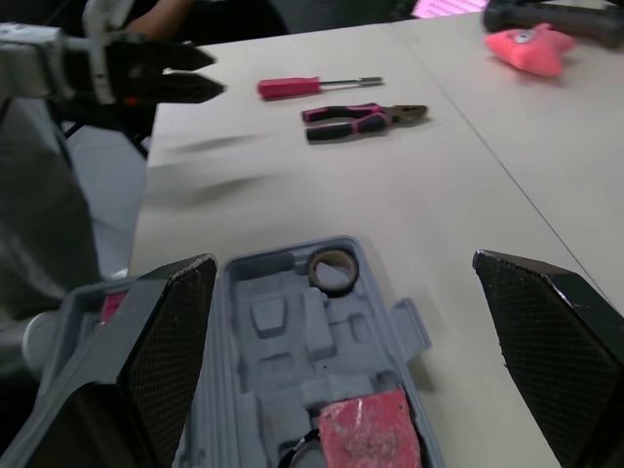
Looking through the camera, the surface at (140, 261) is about 0.355 m away.
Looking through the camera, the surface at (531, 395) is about 0.079 m away.
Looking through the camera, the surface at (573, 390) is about 0.066 m away.
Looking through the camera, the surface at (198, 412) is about 0.247 m away.
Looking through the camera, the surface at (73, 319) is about 0.309 m away.
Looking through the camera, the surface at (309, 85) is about 0.527 m away.
